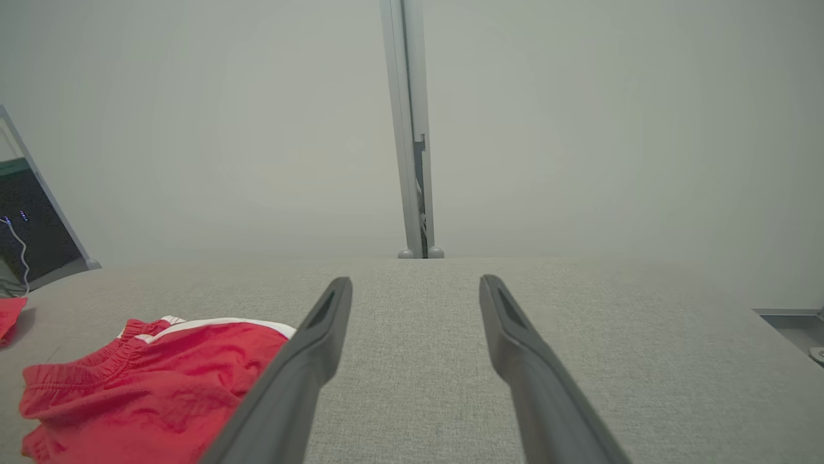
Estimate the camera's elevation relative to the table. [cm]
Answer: 21cm
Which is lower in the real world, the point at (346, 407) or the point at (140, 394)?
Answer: the point at (346, 407)
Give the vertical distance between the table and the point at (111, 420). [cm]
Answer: 3cm
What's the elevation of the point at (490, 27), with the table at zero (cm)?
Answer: 32cm
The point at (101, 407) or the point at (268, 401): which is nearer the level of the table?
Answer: the point at (101, 407)
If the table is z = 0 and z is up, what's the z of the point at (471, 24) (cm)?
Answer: 33cm
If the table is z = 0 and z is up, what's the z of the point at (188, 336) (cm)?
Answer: 3cm
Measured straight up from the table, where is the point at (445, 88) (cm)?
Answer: 23cm
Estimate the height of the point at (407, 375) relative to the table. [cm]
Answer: 0cm
